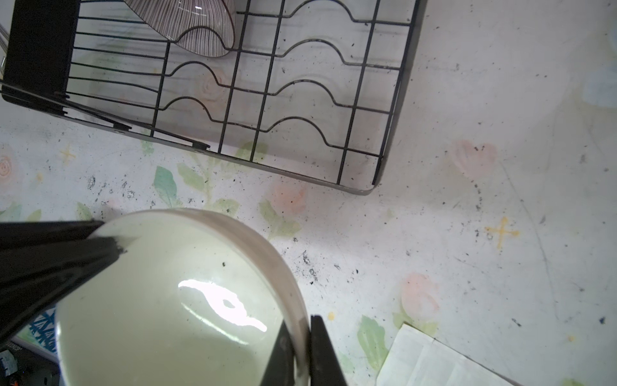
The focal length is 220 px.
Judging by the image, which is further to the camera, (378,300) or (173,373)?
(378,300)

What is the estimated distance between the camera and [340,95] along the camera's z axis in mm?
224

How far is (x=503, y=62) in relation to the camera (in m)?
0.201

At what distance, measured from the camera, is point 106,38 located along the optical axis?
11.47 inches

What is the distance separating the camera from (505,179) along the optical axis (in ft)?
0.645

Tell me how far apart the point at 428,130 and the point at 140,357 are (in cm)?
26.6

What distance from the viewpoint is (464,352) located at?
0.196 m

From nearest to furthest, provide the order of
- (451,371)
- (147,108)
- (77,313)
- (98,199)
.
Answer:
(77,313)
(451,371)
(147,108)
(98,199)

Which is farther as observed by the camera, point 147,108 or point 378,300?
point 147,108

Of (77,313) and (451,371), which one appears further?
(451,371)

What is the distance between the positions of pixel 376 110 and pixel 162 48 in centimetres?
27.0

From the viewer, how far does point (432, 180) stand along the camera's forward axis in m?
0.208

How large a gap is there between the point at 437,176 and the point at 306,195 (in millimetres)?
127

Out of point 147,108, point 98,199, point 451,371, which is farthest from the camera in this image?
point 98,199

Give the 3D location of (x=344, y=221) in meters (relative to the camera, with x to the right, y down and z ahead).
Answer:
(0.037, 0.029, 0.222)

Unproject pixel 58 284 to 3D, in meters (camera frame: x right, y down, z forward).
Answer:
(-0.096, 0.033, 0.078)

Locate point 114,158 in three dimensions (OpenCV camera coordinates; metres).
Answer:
(-0.260, -0.044, 0.284)

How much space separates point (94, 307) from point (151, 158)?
0.712 feet

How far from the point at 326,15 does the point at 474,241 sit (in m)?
0.247

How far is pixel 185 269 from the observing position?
11.8 centimetres

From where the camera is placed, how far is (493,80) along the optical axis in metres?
0.202

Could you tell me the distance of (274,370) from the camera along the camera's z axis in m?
0.062

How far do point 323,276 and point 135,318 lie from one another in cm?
15.8
